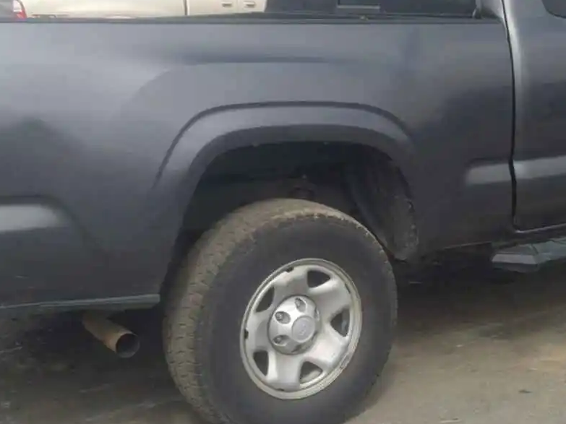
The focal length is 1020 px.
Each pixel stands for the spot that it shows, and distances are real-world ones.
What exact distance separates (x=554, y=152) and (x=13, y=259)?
2.15 metres

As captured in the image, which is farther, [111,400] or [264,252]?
[111,400]

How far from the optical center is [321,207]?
3613mm

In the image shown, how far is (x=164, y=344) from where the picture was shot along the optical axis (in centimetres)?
360

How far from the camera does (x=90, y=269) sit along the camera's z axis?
3221 mm

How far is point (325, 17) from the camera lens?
12.9 feet

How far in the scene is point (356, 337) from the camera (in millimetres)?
3709

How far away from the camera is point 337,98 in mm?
3488

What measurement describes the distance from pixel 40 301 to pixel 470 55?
1.78m

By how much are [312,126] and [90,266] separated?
87 centimetres

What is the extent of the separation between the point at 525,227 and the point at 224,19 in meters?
1.46

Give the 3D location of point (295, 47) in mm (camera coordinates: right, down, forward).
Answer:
(44, -558, 3451)

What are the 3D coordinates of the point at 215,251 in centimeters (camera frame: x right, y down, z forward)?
(-22, 13, 340)

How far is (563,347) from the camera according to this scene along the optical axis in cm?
445

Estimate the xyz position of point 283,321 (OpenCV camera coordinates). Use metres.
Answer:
(0.00, 0.38, 3.57)

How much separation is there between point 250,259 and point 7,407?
1304 mm

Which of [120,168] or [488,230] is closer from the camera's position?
[120,168]

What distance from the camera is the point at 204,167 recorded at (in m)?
3.29

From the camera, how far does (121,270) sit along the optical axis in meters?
3.26

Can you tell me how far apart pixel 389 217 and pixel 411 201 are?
0.15m

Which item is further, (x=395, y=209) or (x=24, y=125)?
(x=395, y=209)
